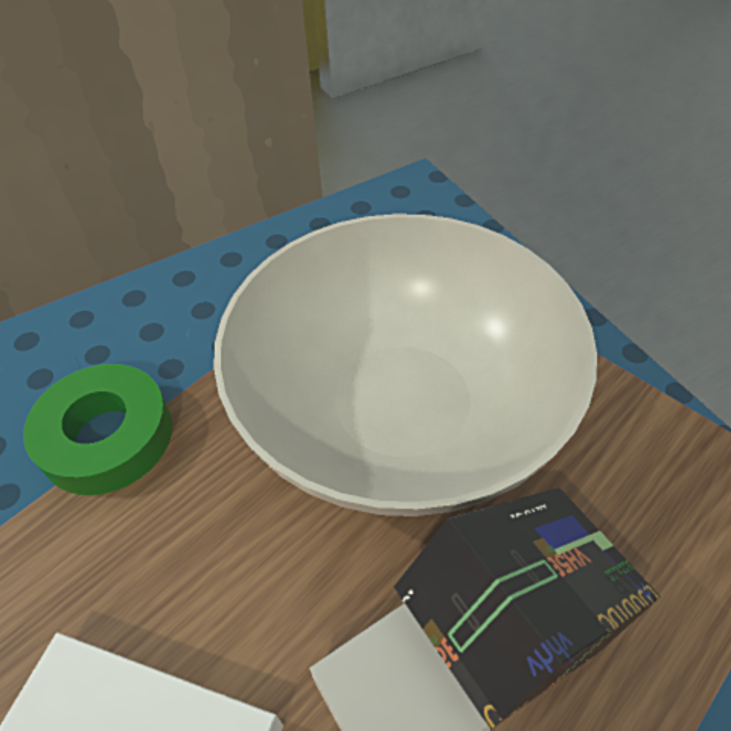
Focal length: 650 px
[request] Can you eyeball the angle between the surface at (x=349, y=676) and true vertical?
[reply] about 90 degrees
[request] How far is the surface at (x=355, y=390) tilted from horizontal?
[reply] about 0 degrees
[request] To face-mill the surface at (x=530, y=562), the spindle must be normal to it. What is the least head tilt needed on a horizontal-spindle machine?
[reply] about 54 degrees
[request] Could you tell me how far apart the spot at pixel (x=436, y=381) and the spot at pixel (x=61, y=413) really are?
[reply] about 0.196 meters
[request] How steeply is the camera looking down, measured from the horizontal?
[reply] about 52 degrees
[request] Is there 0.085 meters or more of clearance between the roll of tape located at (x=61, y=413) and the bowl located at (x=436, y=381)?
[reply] no
